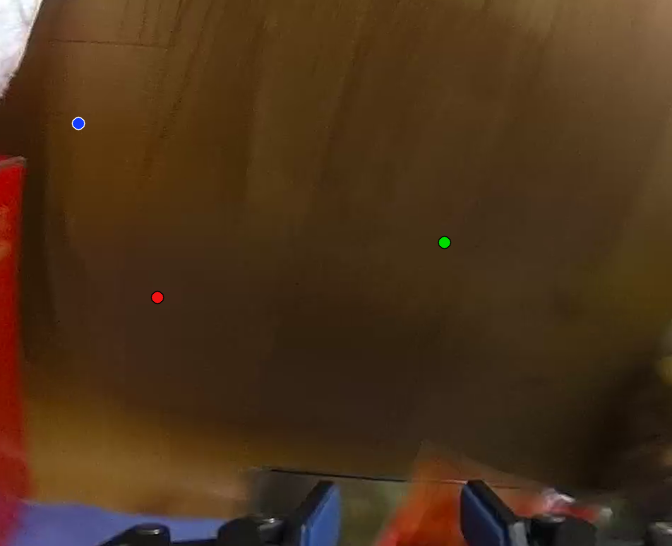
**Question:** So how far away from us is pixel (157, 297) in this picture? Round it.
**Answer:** 27 centimetres.

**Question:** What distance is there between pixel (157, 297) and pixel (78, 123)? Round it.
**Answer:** 10 centimetres.

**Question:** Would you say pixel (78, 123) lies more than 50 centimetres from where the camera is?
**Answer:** No.

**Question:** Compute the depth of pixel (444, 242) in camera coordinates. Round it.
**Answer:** 27 centimetres.

